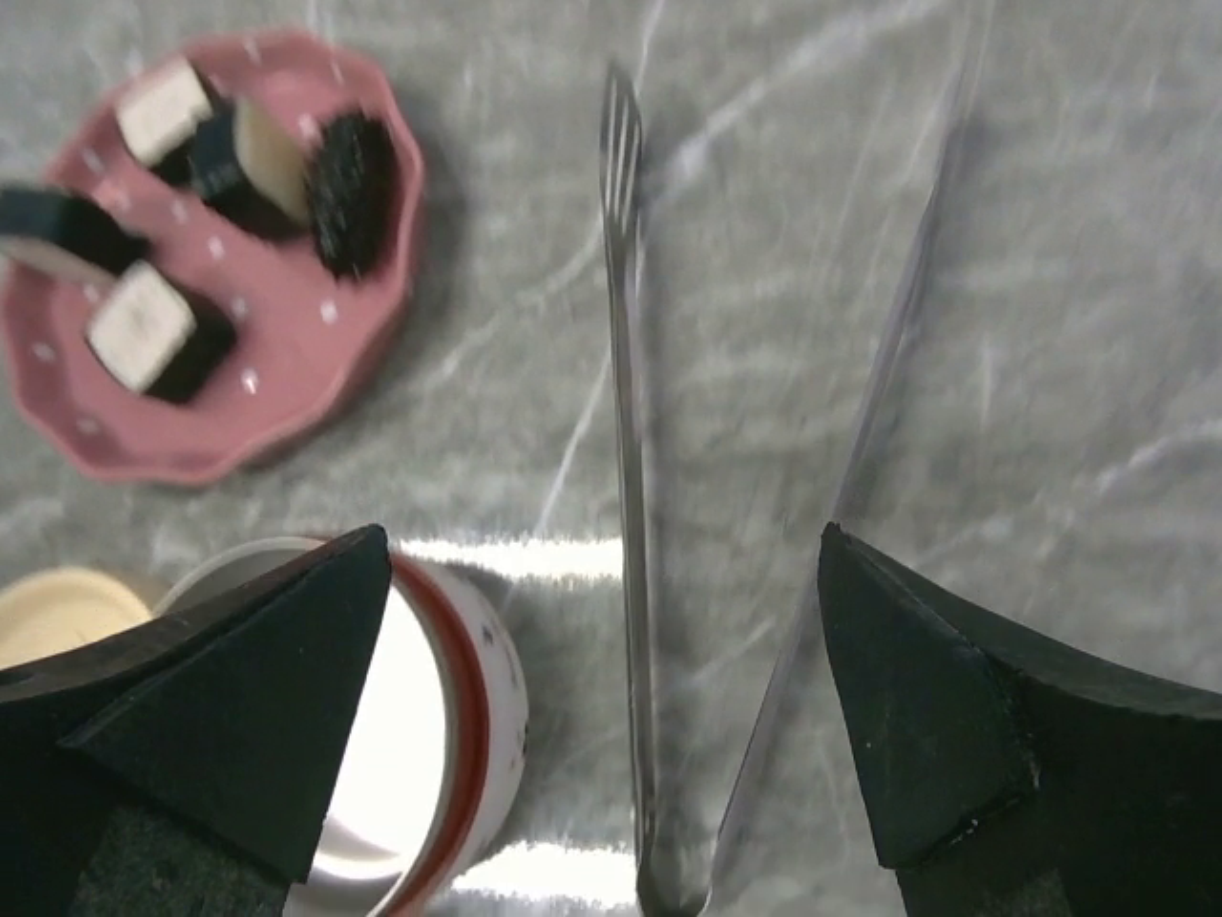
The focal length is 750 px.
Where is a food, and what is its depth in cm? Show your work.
Location: (159, 339)
Endpoints: (106, 300), (208, 374)
Size in the image = sqrt((208 - 106)^2 + (374 - 300)^2) = 126 px
Actual size: about 4.7 cm
Distance = focal length * actual size / size in the image = 750 * 4.7 / 126 = 28.0 cm
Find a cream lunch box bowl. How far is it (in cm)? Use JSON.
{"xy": [464, 711], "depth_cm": 19.8}
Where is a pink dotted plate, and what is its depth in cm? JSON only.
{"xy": [316, 333], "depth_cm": 28.8}
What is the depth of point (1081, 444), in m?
0.225
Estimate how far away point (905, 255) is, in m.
0.251
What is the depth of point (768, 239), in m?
0.264
